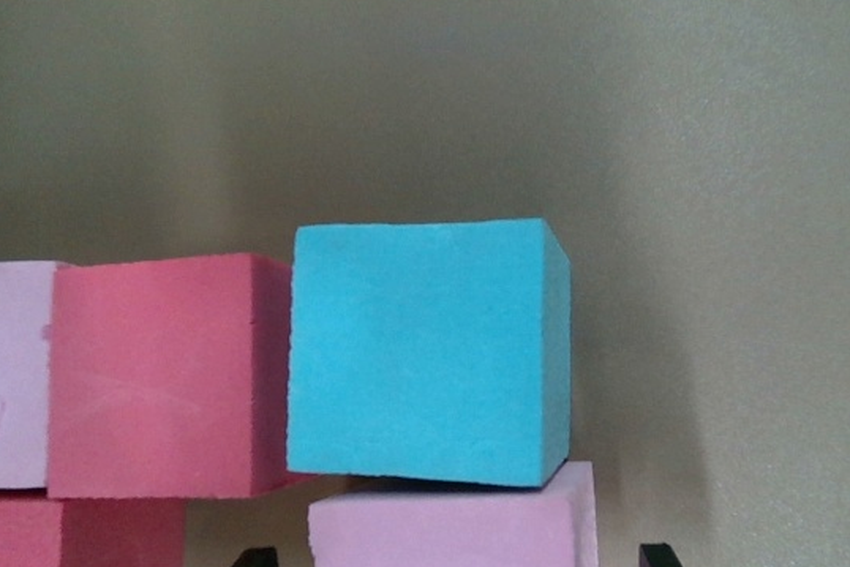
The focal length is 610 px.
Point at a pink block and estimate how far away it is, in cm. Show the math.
Pixel: (169, 349)
Edge pixels: (169, 261), (169, 496)
Apparent size = 496 - 261 = 235 px
True size ≈ 5.7 cm
Distance from the camera = focal length × true size / apparent size = 610 × 5.7 / 235 = 14.8 cm
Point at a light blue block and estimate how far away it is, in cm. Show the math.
Pixel: (432, 329)
Edge pixels: (428, 225), (428, 477)
Apparent size = 477 - 225 = 252 px
True size ≈ 5.7 cm
Distance from the camera = focal length × true size / apparent size = 610 × 5.7 / 252 = 13.8 cm
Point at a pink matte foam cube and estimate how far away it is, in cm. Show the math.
Pixel: (21, 283)
Edge pixels: (26, 262), (26, 487)
Apparent size = 487 - 262 = 225 px
True size ≈ 5.8 cm
Distance from the camera = focal length × true size / apparent size = 610 × 5.8 / 225 = 15.7 cm
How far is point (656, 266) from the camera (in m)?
0.187
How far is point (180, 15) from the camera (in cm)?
22.9
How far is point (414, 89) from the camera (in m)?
0.207
